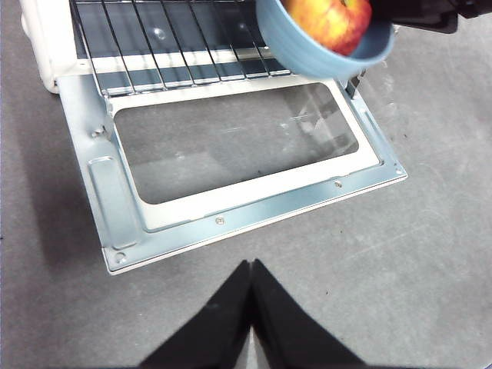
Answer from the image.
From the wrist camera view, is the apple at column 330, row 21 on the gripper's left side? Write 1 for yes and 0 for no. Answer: 0
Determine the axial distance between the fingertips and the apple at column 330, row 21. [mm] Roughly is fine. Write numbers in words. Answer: One hundred ninety millimetres.
